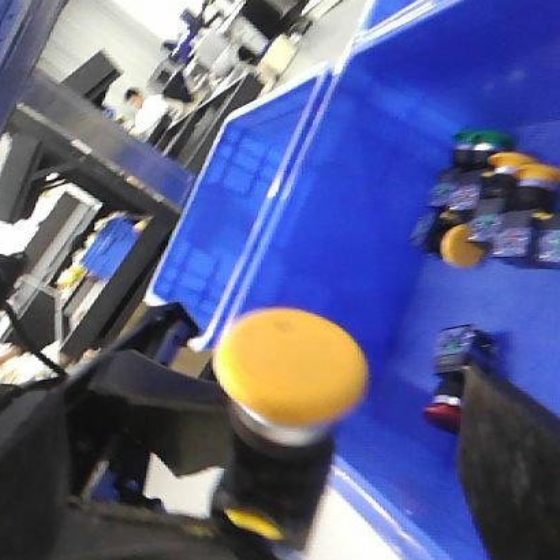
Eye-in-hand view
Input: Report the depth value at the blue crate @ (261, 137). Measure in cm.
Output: around 105.6 cm
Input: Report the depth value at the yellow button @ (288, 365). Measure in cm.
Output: around 16.7 cm
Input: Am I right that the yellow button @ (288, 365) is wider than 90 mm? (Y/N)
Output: N
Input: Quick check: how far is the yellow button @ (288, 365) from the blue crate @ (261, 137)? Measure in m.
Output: around 0.912 m
